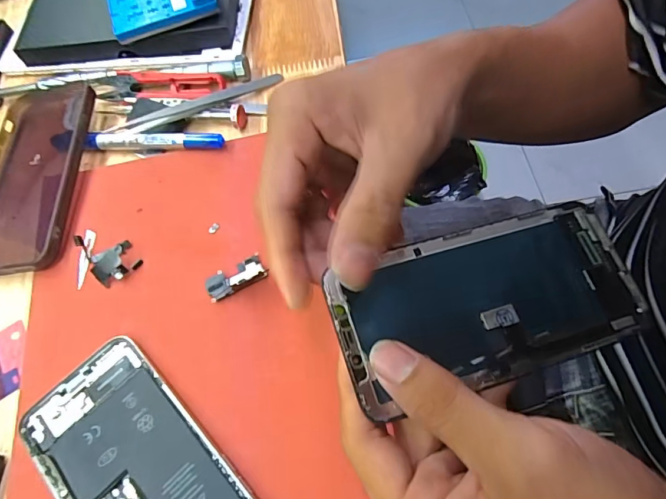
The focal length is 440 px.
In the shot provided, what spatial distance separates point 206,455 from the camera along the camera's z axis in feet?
0.71

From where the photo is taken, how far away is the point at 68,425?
0.749ft

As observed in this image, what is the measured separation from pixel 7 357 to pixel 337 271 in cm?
21.9

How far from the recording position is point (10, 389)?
25.0 centimetres

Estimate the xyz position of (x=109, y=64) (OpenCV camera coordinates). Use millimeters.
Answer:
(-180, -149, 356)

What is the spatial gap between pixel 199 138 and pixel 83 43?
143mm

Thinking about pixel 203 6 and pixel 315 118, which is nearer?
pixel 315 118

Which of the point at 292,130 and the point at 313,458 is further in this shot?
the point at 313,458

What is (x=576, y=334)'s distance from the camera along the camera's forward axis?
0.637ft

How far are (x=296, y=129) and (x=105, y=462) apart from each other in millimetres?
185

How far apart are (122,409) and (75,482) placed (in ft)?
0.12

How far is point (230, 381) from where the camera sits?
23.6cm

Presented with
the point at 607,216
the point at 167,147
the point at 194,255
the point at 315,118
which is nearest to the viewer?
the point at 315,118

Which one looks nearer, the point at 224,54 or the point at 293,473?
the point at 293,473

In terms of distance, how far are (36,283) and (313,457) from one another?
20.0 centimetres

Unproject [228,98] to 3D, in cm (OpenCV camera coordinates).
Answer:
(-7.6, -11.1, 32.4)

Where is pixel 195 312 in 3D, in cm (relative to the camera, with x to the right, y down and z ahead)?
(-7.9, 3.6, 25.5)

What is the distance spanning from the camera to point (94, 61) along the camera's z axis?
1.170ft

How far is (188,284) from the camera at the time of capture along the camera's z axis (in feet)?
0.87

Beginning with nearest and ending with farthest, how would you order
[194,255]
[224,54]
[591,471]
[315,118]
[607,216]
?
[591,471]
[315,118]
[194,255]
[224,54]
[607,216]

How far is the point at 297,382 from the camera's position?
0.23 meters

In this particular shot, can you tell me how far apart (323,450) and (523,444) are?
0.364ft

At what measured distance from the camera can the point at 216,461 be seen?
0.21 m
